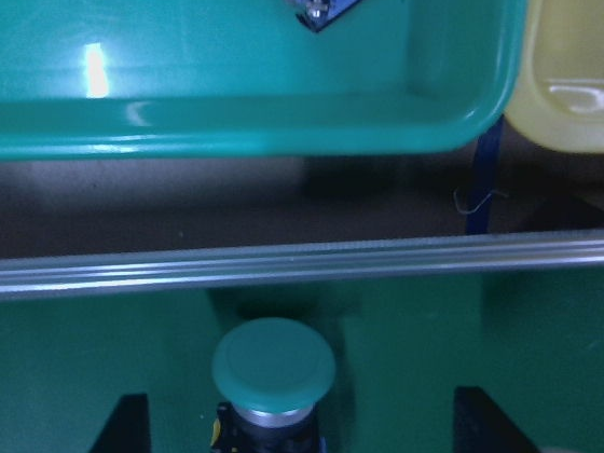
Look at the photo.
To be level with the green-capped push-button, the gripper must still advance 0.01 metres.
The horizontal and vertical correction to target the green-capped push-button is 0.01 metres left and 0.01 metres up.
